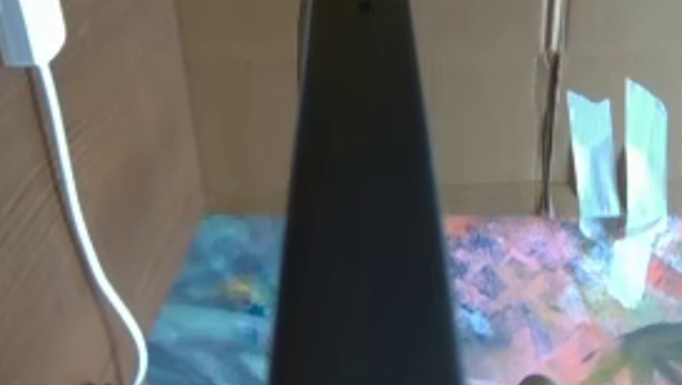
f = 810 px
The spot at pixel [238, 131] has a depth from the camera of 1026 mm.
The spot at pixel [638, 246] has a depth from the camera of 1066 mm.
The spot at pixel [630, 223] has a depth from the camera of 1038 mm.
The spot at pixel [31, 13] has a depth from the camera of 550 mm.
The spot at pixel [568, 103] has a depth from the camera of 964 mm.
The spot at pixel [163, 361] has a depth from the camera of 1178 mm.
